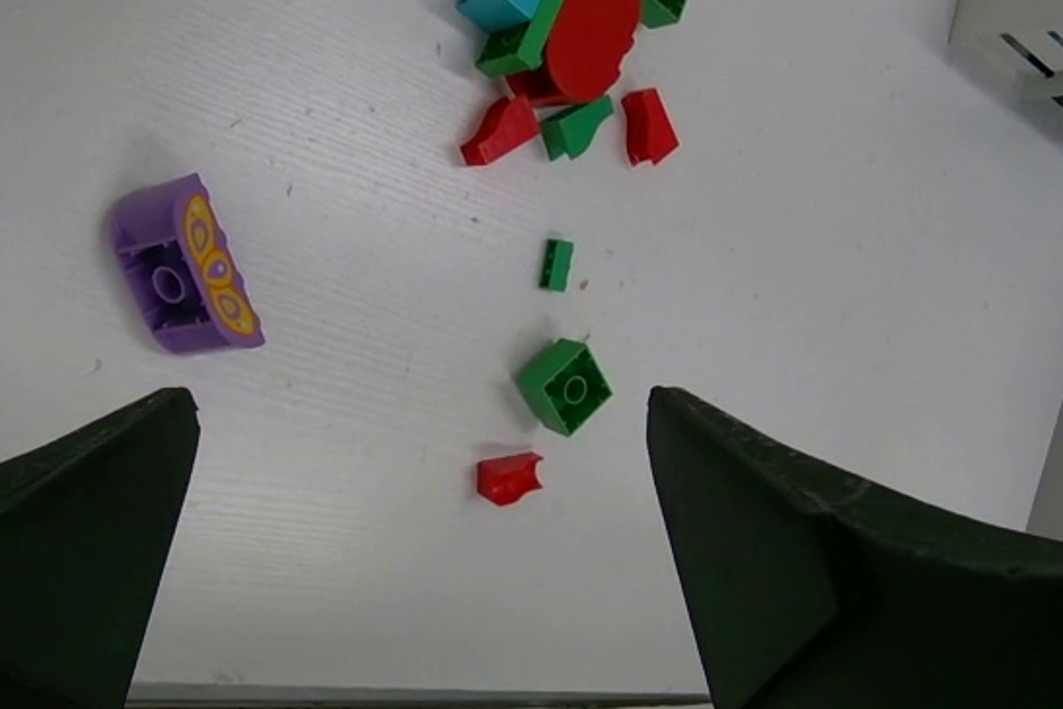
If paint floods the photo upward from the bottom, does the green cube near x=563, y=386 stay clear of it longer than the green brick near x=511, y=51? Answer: no
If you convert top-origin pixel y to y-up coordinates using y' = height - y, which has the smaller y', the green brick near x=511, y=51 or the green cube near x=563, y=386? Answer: the green cube
